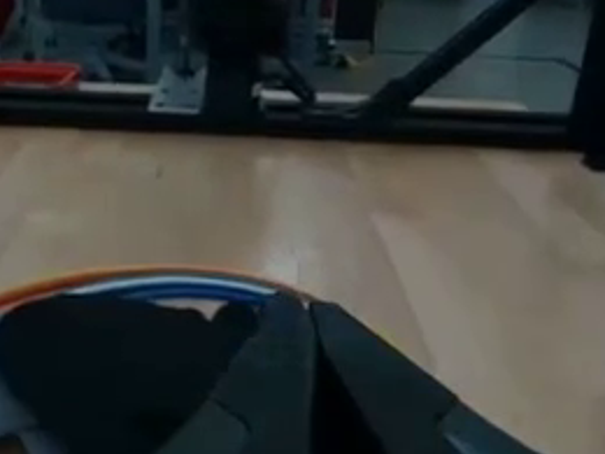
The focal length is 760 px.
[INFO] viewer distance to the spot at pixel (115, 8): 131.7 inches
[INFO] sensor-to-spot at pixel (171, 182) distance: 23.9 inches
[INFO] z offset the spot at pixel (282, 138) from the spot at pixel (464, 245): 7.1 inches
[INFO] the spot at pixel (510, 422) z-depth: 14.9 inches
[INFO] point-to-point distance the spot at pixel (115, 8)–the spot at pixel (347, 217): 120.8 inches
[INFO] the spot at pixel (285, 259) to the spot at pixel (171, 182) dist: 5.8 inches
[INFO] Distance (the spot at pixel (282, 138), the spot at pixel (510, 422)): 16.4 inches
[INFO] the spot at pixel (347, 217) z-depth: 22.9 inches
